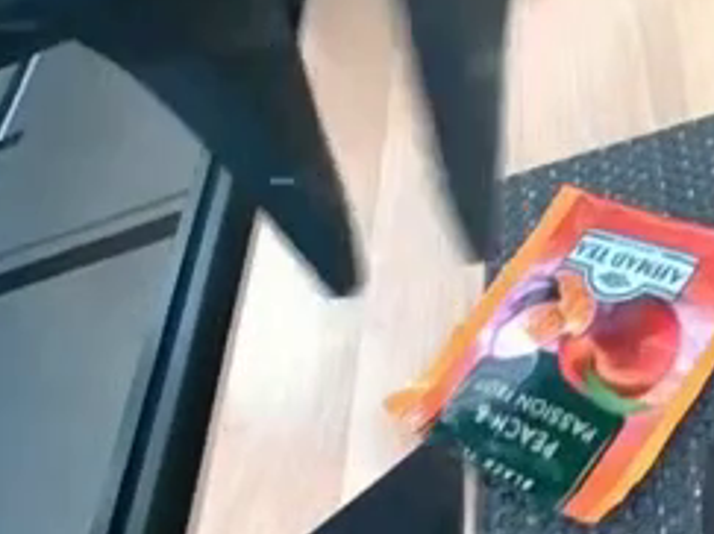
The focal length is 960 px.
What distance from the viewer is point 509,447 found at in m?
0.21

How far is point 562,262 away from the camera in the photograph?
232mm

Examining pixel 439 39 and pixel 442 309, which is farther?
pixel 442 309

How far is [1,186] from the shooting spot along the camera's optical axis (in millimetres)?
2347

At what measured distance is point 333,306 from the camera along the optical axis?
27.2 cm

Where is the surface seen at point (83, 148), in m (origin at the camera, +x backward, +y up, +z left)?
(-2.249, 0.256, 0.588)

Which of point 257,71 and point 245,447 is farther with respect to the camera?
point 245,447

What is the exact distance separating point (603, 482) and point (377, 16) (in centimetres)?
22.6

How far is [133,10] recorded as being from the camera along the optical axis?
6.95 inches

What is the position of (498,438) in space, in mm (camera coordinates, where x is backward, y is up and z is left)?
(-209, -38, -32)

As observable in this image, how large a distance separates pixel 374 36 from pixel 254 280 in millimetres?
110

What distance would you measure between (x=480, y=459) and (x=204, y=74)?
0.10m

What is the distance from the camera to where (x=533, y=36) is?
0.31 metres

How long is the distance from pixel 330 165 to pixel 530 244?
71 millimetres

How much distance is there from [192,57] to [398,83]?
157 mm

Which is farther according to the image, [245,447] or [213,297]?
[213,297]

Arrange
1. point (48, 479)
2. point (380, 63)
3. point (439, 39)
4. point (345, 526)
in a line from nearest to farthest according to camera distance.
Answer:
point (345, 526)
point (439, 39)
point (380, 63)
point (48, 479)

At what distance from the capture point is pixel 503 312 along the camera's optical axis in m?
0.23

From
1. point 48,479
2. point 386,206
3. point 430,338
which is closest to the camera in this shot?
point 430,338

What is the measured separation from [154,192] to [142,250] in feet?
0.51

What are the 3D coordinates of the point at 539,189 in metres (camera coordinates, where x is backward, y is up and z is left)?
(-0.257, 0.021, -0.050)

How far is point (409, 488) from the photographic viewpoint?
0.09 m

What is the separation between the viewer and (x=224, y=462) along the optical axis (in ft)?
0.84
